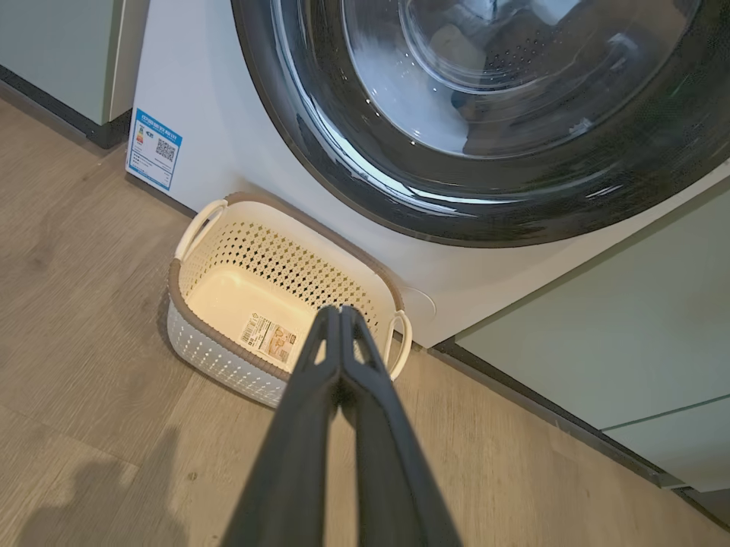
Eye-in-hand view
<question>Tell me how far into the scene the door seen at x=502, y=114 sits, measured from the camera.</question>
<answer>38.4cm.</answer>
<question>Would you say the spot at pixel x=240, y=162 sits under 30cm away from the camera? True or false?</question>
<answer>False.</answer>
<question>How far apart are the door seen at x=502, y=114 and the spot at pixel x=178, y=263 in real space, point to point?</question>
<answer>37.0cm.</answer>
